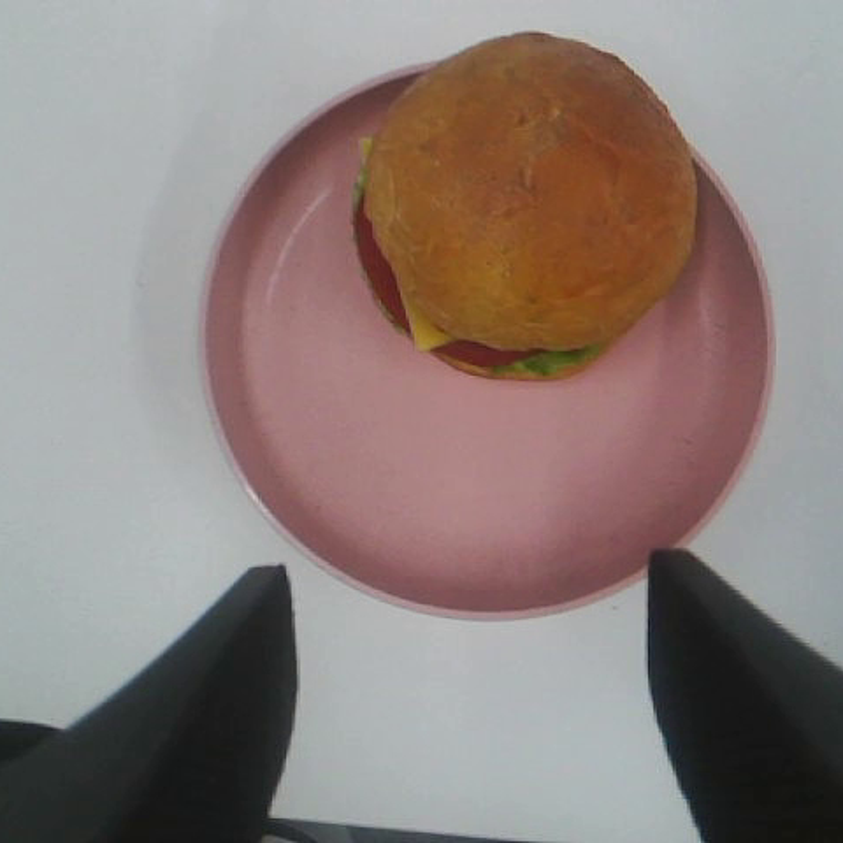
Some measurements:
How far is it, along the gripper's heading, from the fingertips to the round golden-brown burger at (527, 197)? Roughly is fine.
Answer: 6 in
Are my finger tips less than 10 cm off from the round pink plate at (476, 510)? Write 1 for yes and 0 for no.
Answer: 0
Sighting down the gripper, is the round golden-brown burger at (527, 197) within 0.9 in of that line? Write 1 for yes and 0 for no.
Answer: 0
